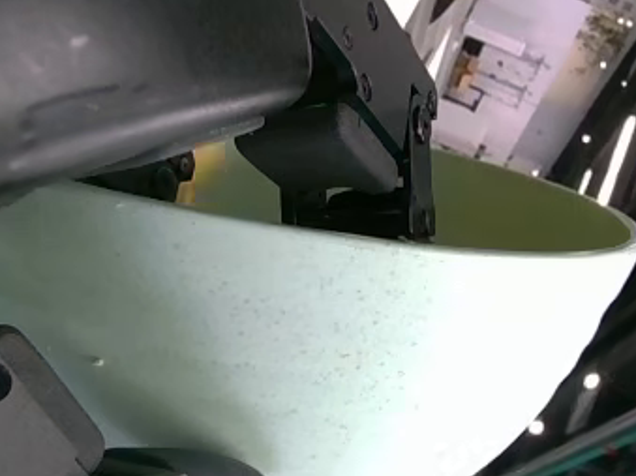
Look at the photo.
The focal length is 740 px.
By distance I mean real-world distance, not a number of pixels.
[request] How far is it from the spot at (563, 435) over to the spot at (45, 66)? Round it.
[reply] approximately 658 cm
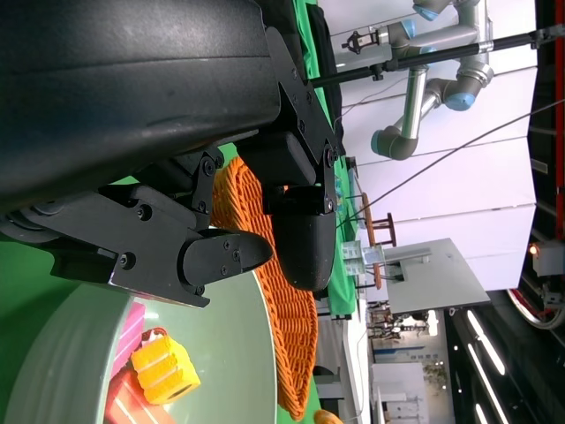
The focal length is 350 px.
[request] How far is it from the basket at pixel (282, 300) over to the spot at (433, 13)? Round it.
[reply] approximately 145 cm
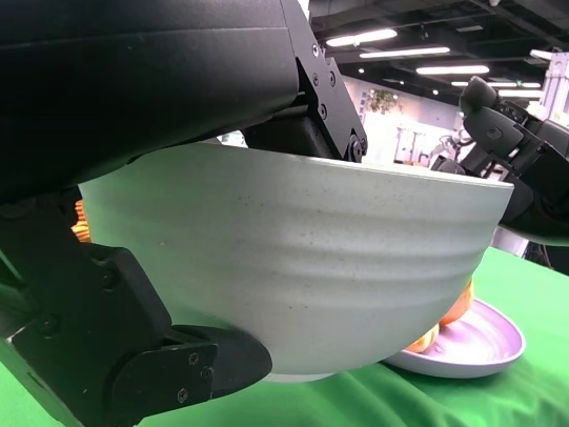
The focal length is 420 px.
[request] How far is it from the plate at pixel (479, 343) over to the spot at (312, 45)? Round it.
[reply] approximately 38 cm
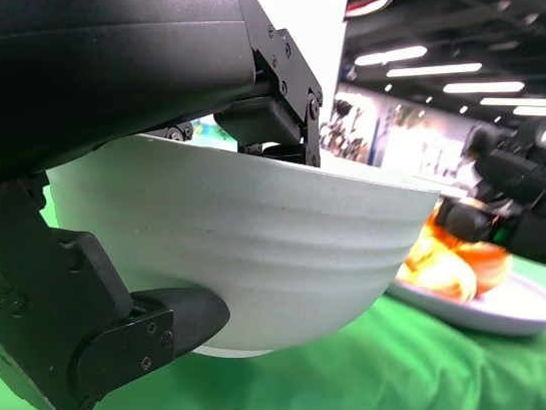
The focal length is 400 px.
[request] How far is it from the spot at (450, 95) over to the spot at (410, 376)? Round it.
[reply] approximately 641 cm
